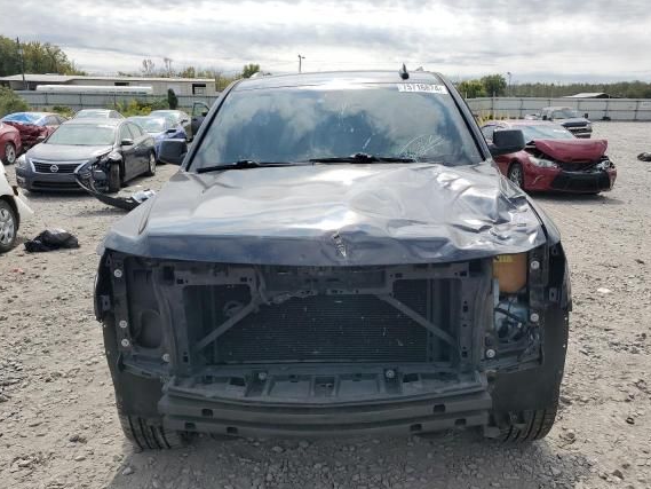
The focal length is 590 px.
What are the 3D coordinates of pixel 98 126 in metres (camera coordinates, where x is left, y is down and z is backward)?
(5.06, -2.63, -13.39)

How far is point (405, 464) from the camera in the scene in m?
3.04

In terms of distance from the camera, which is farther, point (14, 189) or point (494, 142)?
point (14, 189)

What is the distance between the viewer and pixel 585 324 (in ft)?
16.1

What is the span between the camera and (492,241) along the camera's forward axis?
8.01 ft

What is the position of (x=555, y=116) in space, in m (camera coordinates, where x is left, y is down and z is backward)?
(-12.17, -6.78, -31.35)

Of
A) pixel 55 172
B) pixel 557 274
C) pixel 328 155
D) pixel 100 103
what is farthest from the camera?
pixel 100 103

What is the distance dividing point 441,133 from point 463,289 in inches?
62.8

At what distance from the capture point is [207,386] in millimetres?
2521

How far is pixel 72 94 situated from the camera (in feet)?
144

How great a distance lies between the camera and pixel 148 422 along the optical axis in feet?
9.28

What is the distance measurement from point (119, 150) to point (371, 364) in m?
11.3

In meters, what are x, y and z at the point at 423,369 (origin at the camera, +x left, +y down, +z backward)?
(-0.43, 0.54, -2.56)

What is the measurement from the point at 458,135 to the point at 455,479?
80.7 inches

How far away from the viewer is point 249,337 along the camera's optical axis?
2717mm

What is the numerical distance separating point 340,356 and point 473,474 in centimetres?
96

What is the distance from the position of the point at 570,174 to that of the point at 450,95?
801 centimetres

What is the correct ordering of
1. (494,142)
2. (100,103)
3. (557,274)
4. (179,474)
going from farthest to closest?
(100,103) > (494,142) > (179,474) > (557,274)

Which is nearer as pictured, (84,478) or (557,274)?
(557,274)

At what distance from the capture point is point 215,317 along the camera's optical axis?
2.70 metres

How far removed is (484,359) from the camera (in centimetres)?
254

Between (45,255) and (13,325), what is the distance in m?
2.57

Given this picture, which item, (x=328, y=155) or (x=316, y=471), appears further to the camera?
(x=328, y=155)
